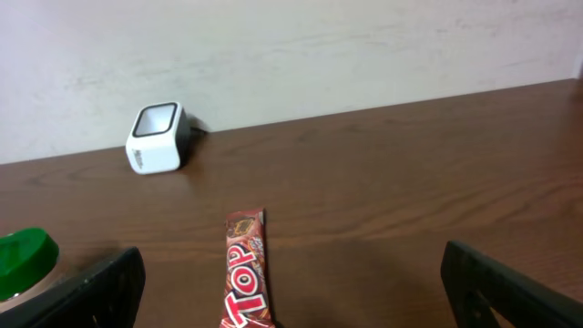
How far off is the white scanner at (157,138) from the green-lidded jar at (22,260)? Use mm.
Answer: 266
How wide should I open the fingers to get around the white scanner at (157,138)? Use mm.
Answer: 100
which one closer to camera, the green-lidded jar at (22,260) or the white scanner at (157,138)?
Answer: green-lidded jar
